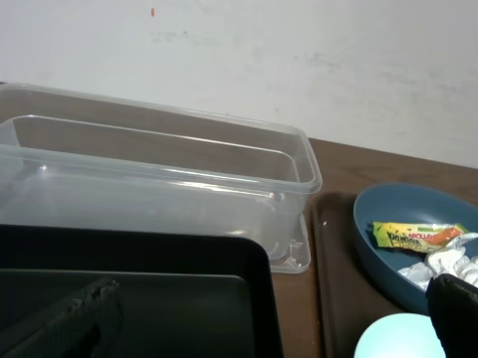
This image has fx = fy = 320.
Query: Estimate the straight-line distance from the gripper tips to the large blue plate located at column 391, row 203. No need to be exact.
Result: Straight-line range from the fingertips to the large blue plate located at column 391, row 203: 35 cm.
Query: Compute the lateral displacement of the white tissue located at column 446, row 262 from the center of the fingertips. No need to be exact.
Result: The side offset from the fingertips to the white tissue located at column 446, row 262 works out to 18 cm to the right.
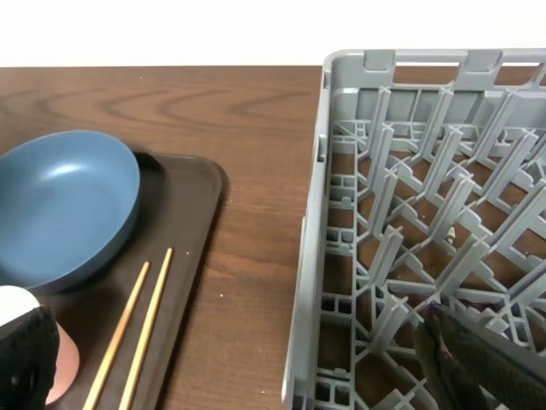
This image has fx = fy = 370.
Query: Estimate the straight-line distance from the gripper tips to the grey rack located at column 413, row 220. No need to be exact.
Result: Straight-line range from the fingertips to the grey rack located at column 413, row 220: 30 cm.
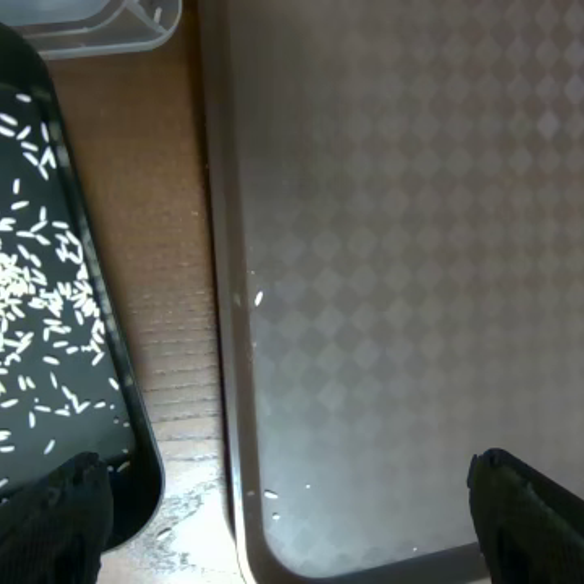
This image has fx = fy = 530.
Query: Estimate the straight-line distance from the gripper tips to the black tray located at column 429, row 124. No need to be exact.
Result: Straight-line range from the fingertips to the black tray located at column 429, row 124: 20 cm.
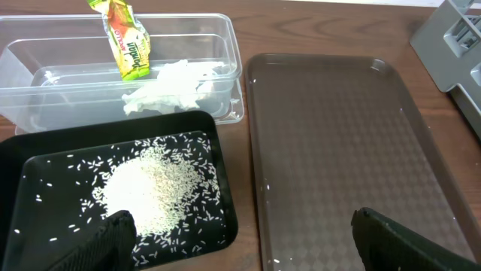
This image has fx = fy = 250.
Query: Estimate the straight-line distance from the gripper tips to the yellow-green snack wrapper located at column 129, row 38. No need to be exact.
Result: Straight-line range from the fingertips to the yellow-green snack wrapper located at column 129, row 38: 36 cm.
